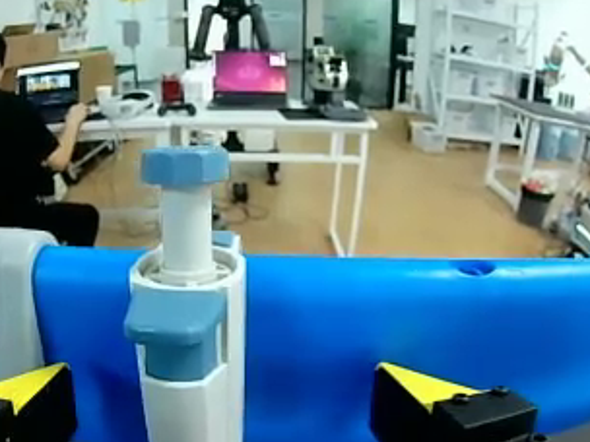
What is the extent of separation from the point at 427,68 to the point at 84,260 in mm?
4796

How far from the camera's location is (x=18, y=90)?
1.561 m

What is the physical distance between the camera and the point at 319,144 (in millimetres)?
3807

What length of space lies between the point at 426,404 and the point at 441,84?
4486 mm

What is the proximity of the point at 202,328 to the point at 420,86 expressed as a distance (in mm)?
4966

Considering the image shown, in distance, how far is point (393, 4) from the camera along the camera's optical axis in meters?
5.024

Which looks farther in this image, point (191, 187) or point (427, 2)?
point (427, 2)

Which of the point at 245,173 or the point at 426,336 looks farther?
the point at 245,173

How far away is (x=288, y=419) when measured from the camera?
0.362ft

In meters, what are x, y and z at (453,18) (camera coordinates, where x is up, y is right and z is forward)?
(2.138, 1.793, 3.845)

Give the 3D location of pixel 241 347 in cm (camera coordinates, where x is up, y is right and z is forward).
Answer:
(-2.8, -1.1, 8.8)

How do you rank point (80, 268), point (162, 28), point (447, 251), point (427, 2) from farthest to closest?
point (162, 28), point (427, 2), point (447, 251), point (80, 268)

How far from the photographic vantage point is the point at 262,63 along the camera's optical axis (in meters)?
1.825

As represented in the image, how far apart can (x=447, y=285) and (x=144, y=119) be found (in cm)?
157.4

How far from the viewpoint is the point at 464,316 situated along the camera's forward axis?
108mm

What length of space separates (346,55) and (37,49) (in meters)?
3.963

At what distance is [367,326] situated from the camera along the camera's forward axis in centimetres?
10.6

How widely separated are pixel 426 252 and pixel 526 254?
703mm

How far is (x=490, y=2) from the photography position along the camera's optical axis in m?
3.686

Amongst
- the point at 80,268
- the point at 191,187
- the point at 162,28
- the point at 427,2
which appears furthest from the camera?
the point at 162,28

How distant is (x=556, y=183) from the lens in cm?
246.8

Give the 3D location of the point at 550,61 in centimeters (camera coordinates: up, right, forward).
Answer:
(101.6, 172.8, 218.8)

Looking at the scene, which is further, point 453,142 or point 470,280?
point 453,142
